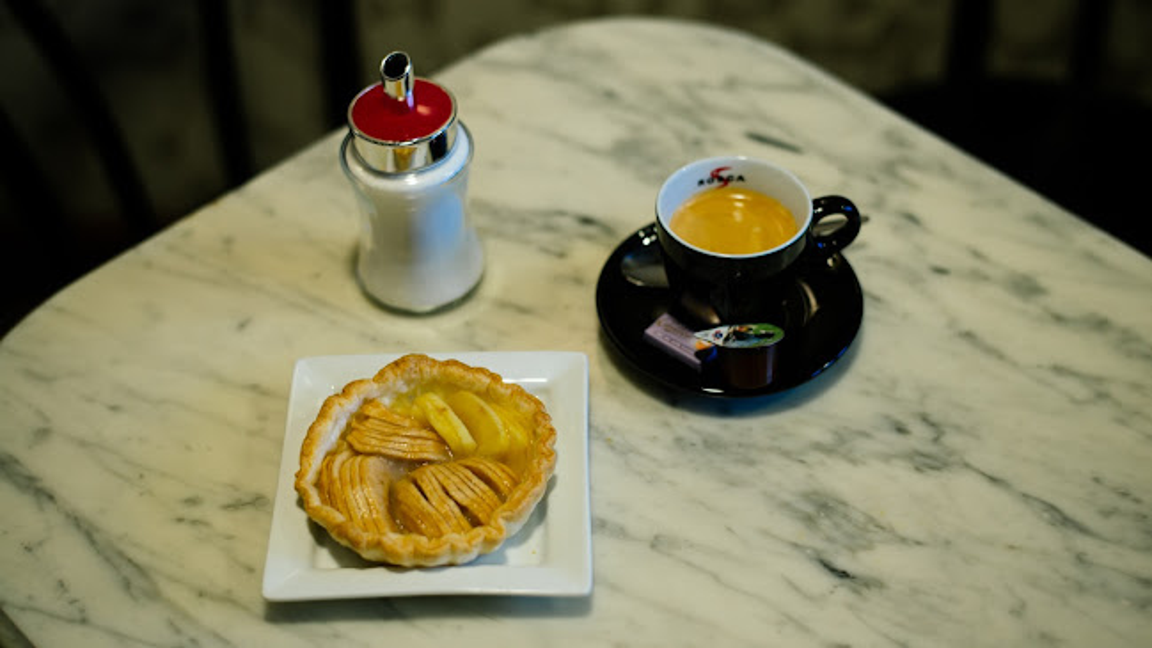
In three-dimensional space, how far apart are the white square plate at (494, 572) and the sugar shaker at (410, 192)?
192mm
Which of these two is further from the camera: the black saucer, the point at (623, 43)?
The point at (623, 43)
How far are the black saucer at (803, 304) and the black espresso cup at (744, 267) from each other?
69mm
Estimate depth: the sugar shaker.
720mm
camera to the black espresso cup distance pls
714mm
